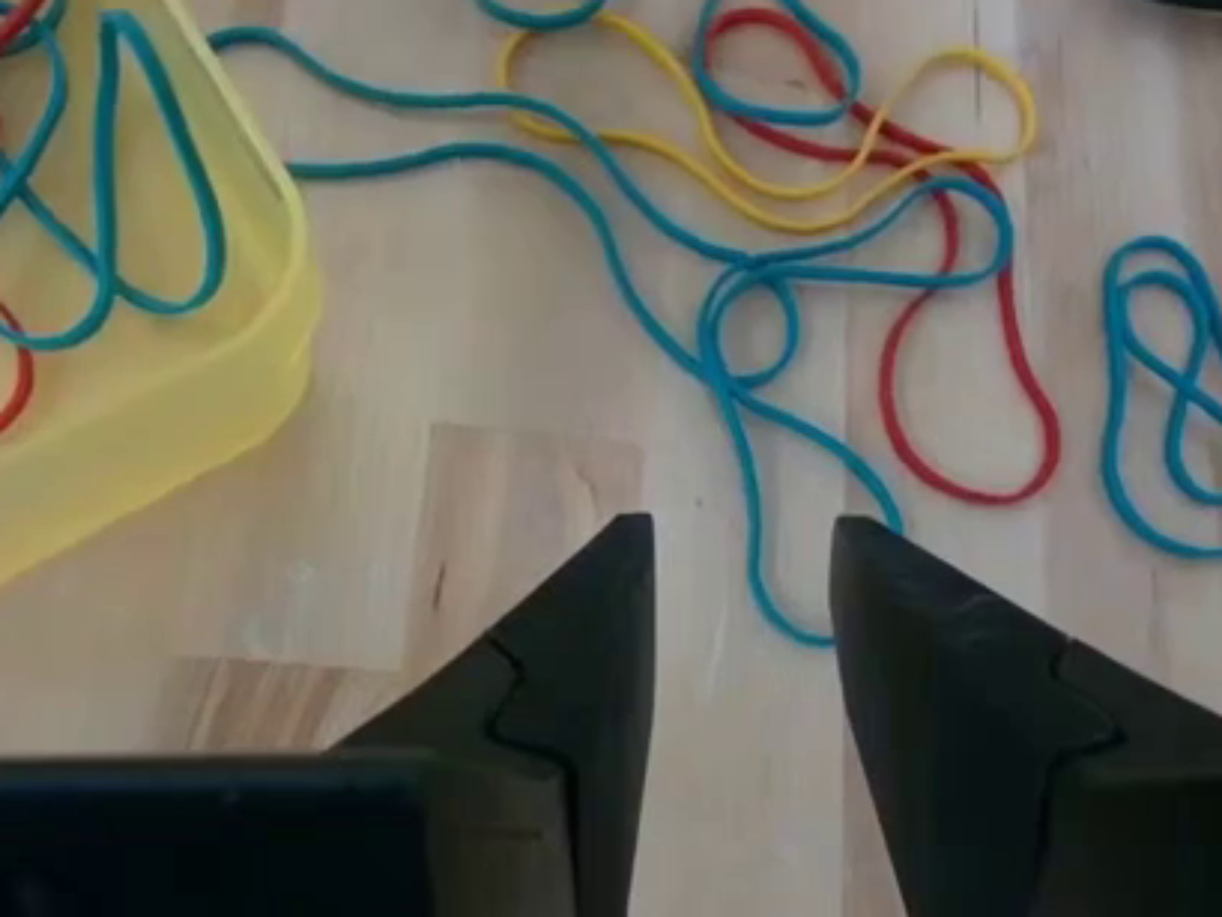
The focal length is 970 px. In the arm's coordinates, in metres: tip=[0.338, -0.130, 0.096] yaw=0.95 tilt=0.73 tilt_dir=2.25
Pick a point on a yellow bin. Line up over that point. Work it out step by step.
Yellow bin: at (147, 410)
Where the gripper would land: (611, 638)
Error right in the image ≈ -0.074 m
Error up in the image ≈ 0.022 m
Image right, in the arm's axes = (cos(yaw), sin(yaw)) = (cos(0.95), sin(0.95)) = (0.582, 0.813)
Image up, in the arm's axes = (-sin(yaw), cos(yaw)) = (-0.813, 0.582)
Move = error right · image right + error up · image up = -0.074 · (0.582, 0.813) + 0.022 · (-0.813, 0.582) = (-0.061, -0.047) m
New position = tip + move = (0.338, -0.130) + (-0.061, -0.047) = (0.277, -0.177) m
Length of the move = √((-0.061)² + (-0.047)²) = 0.077 m
Lined up before the move (within 0.02 m)? 0.077 ≥ 0.02, so no
